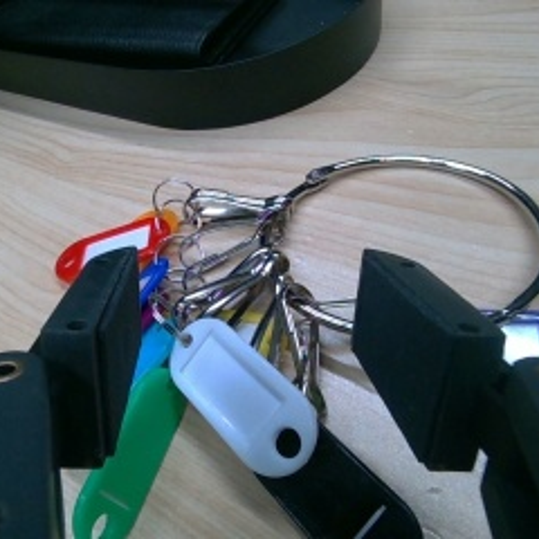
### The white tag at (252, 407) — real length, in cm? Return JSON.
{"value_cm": 4.2}

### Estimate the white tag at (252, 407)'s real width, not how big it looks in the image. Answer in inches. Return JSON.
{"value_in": 0.8}

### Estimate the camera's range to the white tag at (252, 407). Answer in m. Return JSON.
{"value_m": 0.117}

